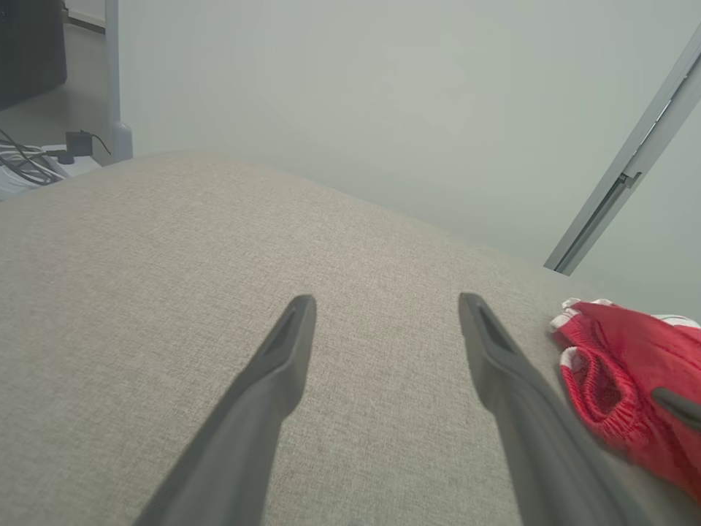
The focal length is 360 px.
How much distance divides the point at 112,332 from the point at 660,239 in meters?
0.90

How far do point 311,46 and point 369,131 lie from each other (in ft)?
0.58

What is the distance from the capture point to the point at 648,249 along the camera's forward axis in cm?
68.4

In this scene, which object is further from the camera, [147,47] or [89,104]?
[89,104]

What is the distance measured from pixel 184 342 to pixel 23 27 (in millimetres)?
1284

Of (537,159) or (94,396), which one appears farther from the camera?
(537,159)

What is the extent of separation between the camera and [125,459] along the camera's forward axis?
17.2cm

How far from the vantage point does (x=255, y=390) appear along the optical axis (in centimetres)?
7.5

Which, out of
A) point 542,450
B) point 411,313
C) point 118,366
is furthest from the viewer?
point 411,313

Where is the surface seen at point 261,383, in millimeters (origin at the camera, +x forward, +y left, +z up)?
(77, 18, -25)

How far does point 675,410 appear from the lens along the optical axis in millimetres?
198

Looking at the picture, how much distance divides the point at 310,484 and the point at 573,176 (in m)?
0.71

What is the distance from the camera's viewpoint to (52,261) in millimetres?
258

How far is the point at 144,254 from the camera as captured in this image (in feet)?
0.93

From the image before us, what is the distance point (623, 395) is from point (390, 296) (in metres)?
0.18

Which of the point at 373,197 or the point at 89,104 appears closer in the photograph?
the point at 373,197

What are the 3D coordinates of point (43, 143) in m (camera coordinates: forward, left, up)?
(1.235, 0.993, 0.388)

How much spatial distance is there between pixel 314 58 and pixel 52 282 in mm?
562

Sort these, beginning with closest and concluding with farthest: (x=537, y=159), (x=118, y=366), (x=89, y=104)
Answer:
1. (x=118, y=366)
2. (x=537, y=159)
3. (x=89, y=104)

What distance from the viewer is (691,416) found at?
19.0 cm

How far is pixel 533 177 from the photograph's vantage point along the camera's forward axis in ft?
2.19

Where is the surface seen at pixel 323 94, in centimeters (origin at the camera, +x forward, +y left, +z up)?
(67.6, 5.1, 31.4)

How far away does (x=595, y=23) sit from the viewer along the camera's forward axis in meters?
0.52
